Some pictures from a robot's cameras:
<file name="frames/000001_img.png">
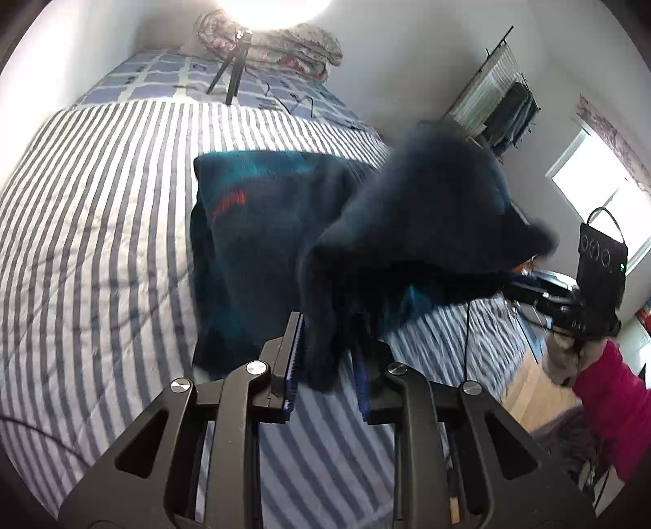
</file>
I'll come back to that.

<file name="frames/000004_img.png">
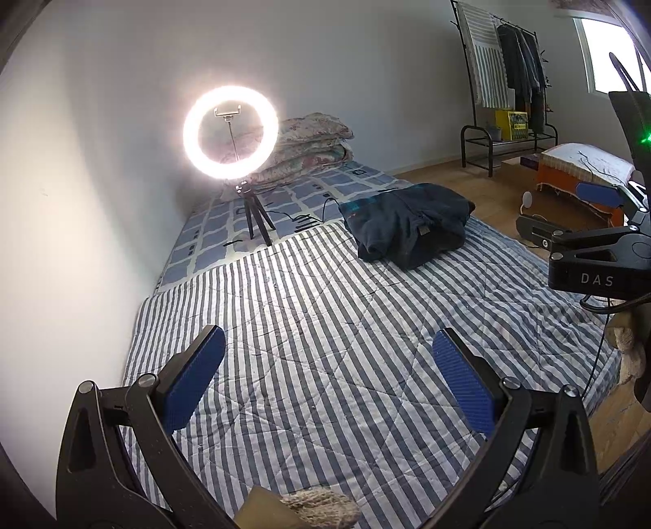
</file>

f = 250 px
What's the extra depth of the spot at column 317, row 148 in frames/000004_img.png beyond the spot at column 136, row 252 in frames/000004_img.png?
The spot at column 317, row 148 in frames/000004_img.png is farther by 50.6 cm.

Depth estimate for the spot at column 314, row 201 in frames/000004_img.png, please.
That's 98.6 cm.

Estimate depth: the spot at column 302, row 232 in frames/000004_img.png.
About 72.7 cm from the camera.

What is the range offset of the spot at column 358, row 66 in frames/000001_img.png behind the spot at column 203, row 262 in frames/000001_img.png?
Approximately 119.2 cm.

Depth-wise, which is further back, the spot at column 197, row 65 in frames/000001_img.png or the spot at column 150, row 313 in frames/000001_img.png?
It's the spot at column 197, row 65 in frames/000001_img.png.

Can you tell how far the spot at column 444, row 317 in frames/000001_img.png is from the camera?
That's 36.9 cm.

